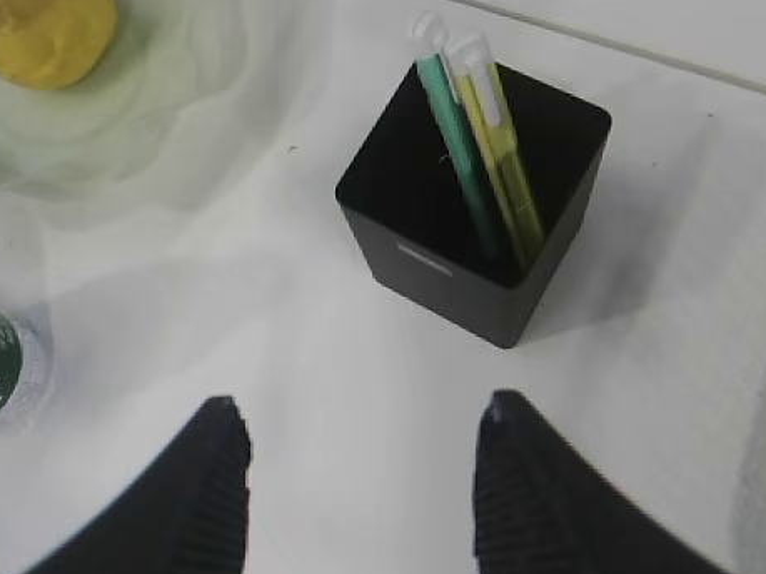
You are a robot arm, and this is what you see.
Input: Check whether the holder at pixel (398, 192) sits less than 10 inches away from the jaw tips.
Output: yes
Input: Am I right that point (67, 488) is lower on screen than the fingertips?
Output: yes
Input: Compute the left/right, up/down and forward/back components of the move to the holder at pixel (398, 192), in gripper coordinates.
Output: 0.8 inches right, 1.7 inches down and 8.2 inches forward
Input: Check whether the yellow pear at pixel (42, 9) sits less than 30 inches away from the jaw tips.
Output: yes
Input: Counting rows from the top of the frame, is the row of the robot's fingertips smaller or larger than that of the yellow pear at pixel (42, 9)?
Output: larger
